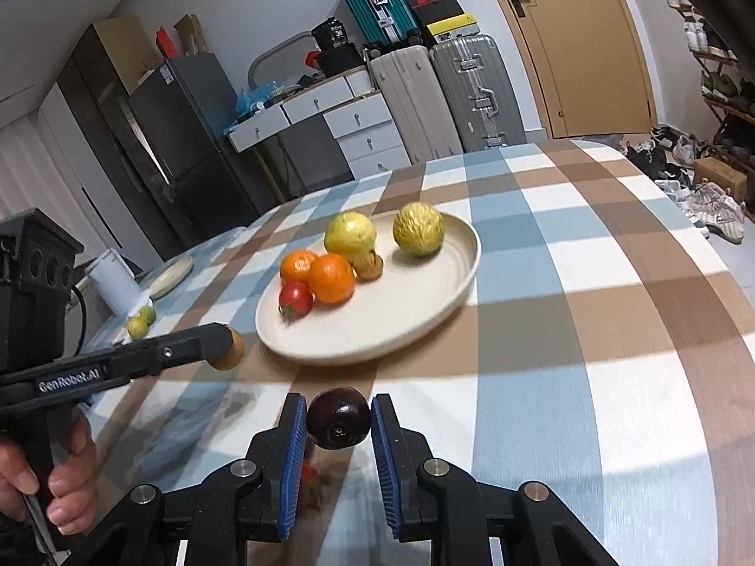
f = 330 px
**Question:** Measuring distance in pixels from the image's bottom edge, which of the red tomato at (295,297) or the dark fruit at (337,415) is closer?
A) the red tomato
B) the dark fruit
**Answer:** B)

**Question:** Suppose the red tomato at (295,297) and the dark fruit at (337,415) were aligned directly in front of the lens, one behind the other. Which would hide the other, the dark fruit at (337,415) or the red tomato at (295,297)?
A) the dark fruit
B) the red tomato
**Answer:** A)

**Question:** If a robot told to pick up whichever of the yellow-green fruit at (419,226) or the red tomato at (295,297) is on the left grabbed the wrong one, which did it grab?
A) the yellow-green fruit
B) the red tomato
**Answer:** A)

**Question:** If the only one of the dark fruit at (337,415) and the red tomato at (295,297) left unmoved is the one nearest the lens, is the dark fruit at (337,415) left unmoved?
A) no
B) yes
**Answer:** B)

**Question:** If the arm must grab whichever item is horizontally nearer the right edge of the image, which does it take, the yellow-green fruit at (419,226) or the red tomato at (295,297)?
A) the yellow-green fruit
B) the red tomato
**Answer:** A)

